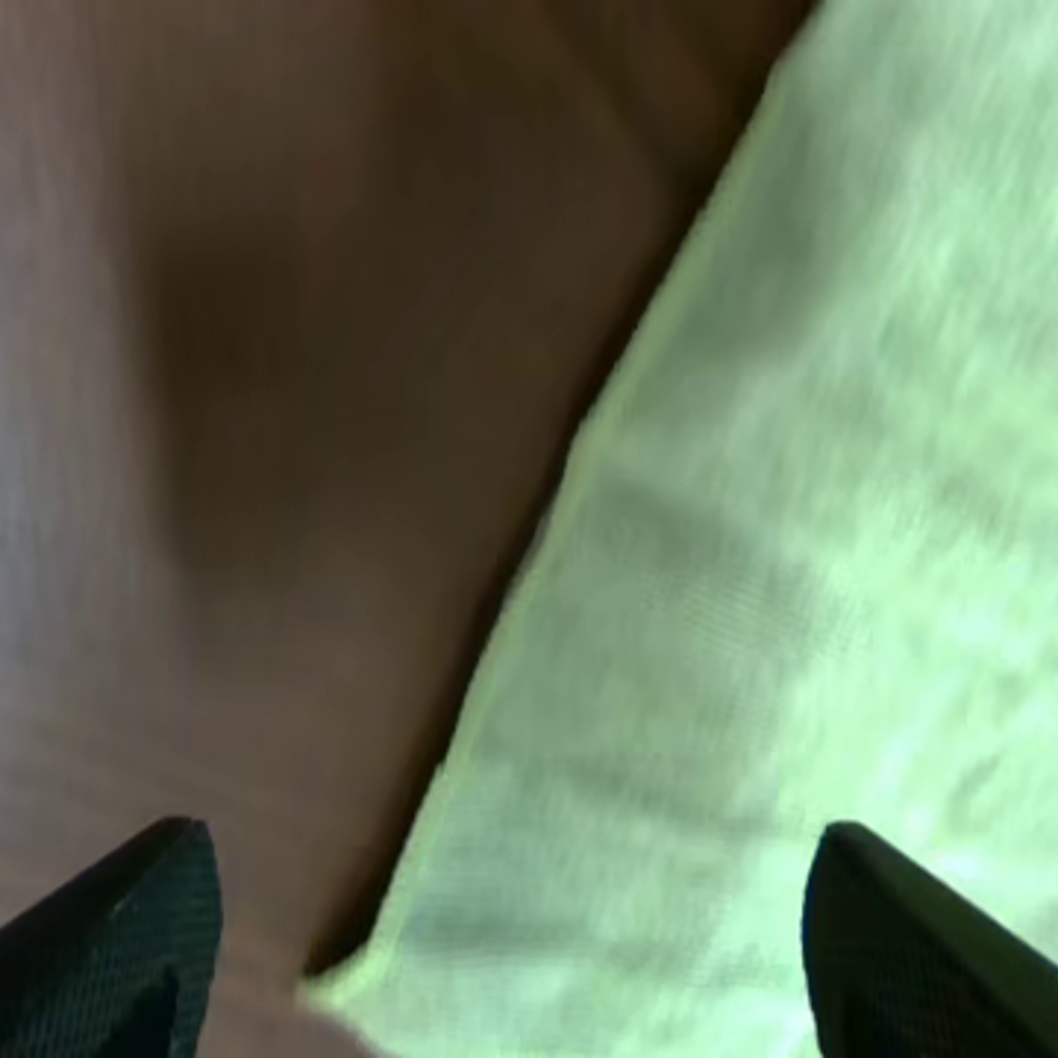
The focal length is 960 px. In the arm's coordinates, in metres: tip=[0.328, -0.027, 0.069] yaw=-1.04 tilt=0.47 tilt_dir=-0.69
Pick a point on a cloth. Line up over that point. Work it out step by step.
Cloth: pixel (1003, 480)
Where the gripper would land: (296, 597)
Gap right in the image ≈ 0.171 m
Gap up in the image ≈ 0.005 m
Image right, in the arm's axes = (cos(yaw), sin(yaw)) = (cos(-1.04), sin(-1.04)) = (0.506, -0.862)
Image up, in the arm's axes = (-sin(yaw), cos(yaw)) = (0.862, 0.506)
Move = gap right × image right + gap up × image up = 0.171 × (0.506, -0.862) + 0.005 × (0.862, 0.506) = (0.091, -0.145) m
New position = tip + move = (0.328, -0.027) + (0.091, -0.145) = (0.419, -0.172) m
Length of the move = √(0.091² + (-0.145)²) = 0.171 m
Lined up before the move (within 0.02 m)? 0.171 ≥ 0.02, so no
